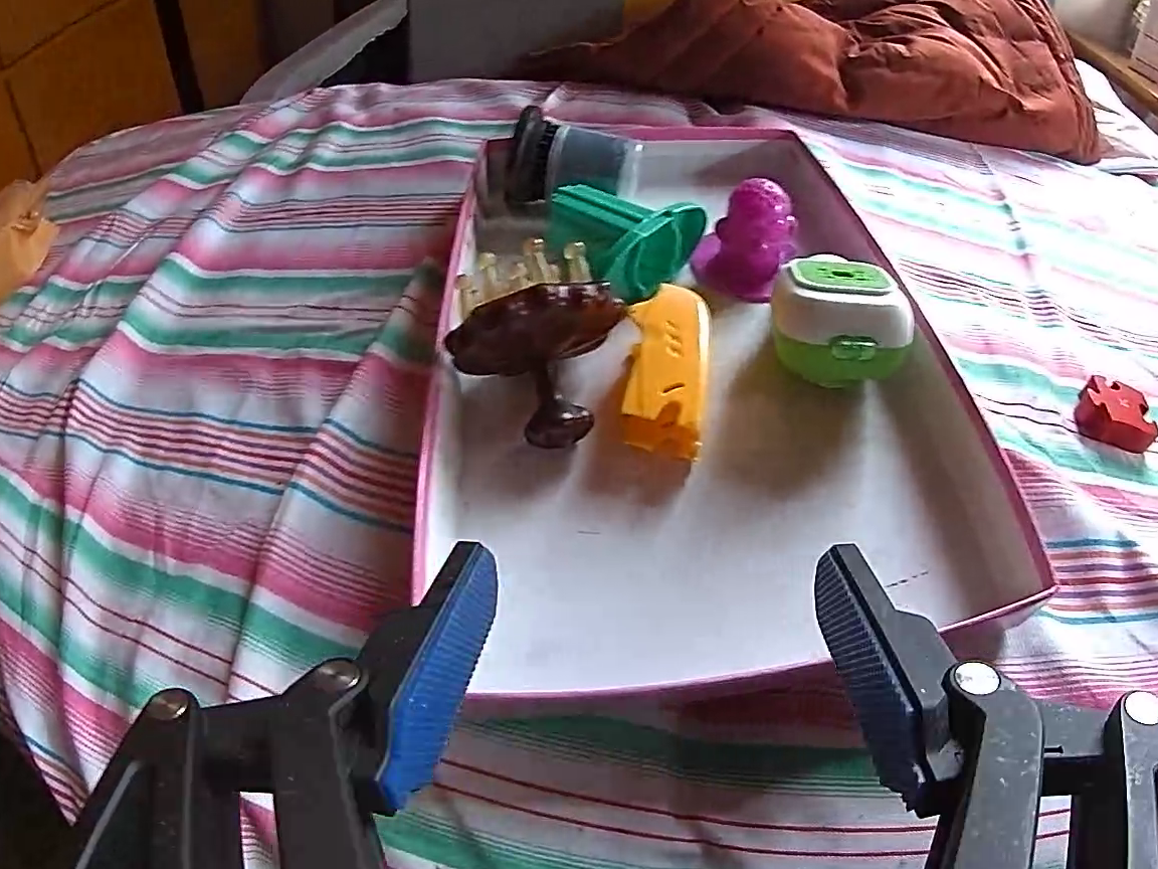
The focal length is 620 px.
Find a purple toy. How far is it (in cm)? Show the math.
Position in the image: (753, 236)
Edge pixels: (720, 295), (782, 187)
Apparent span = √((782 - 720)² + (295 - 187)²) = 125 px
Physical span ≈ 5.7 cm
Depth = focal length · physical span / apparent span = 620 · 5.7 / 125 = 28.3 cm
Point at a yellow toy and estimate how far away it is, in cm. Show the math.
Position in the image: (665, 380)
Edge pixels: (628, 368), (708, 375)
Apparent span = √((708 - 628)² + (375 - 368)²) = 80 px
Physical span ≈ 2.7 cm
Depth = focal length · physical span / apparent span = 620 · 2.7 / 80 = 20.9 cm
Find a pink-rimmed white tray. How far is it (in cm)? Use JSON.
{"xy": [949, 380], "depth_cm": 21.3}
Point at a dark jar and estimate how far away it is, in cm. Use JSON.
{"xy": [572, 157], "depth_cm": 28.7}
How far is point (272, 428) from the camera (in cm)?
22.4
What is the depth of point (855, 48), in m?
0.429
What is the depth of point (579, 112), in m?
0.414
